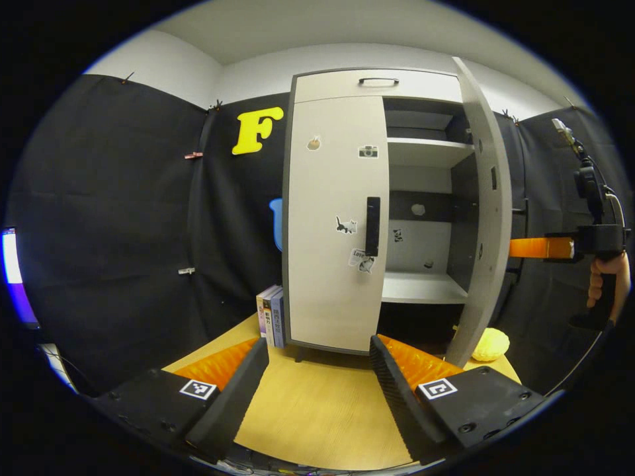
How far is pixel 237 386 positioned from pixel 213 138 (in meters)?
1.319

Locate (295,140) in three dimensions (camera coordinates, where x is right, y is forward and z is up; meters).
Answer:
(-0.060, 0.516, 0.300)

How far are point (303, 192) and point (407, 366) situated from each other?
0.490m

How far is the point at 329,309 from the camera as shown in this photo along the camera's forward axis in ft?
1.795

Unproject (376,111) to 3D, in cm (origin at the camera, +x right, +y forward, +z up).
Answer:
(15.1, 44.3, 37.4)

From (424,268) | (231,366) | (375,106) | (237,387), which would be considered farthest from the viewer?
(424,268)

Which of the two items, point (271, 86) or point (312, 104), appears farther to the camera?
point (271, 86)

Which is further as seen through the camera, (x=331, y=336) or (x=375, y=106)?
(x=331, y=336)

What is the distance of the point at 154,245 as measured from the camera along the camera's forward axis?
2.707 feet

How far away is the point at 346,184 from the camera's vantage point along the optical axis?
1.613ft

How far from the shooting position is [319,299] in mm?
551

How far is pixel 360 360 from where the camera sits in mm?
631

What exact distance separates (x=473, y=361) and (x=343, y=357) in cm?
50.6

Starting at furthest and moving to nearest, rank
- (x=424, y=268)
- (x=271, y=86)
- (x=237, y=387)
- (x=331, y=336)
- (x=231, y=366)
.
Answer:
1. (x=271, y=86)
2. (x=424, y=268)
3. (x=331, y=336)
4. (x=231, y=366)
5. (x=237, y=387)

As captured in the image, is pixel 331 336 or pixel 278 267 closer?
pixel 331 336

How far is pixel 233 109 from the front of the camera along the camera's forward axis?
972 millimetres

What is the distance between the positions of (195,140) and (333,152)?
982 millimetres

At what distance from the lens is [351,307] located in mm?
527

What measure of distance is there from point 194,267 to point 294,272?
31.85 inches

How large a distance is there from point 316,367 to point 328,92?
99.2 centimetres

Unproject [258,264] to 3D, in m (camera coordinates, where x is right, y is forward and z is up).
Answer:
(-0.302, 1.051, -0.156)

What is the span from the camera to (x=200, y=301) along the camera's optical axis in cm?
108.4

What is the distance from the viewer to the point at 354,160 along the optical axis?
479 millimetres
